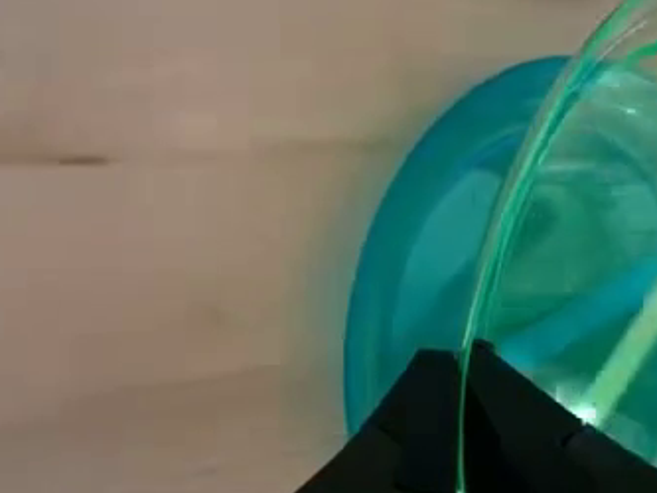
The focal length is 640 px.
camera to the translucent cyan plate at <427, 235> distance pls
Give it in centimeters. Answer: 16.5
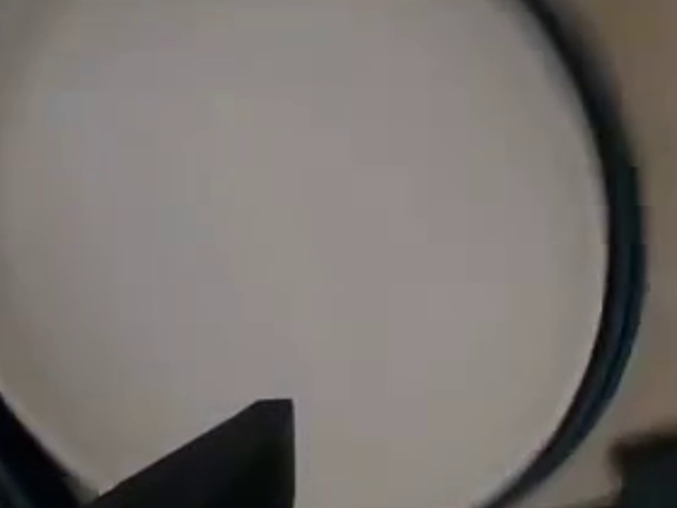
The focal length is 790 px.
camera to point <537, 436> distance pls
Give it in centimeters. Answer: 23.4
